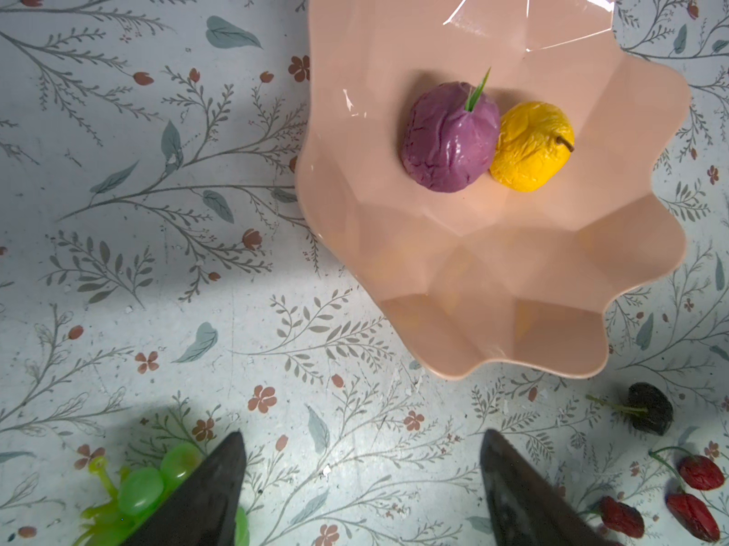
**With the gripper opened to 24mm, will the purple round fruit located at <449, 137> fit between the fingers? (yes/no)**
no

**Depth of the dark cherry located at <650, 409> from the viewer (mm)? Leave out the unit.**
236

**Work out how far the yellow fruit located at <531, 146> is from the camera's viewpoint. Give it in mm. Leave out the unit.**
188

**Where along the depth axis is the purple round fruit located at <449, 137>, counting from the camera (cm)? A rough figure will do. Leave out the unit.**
17

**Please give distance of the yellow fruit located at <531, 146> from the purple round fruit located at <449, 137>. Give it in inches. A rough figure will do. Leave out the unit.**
2

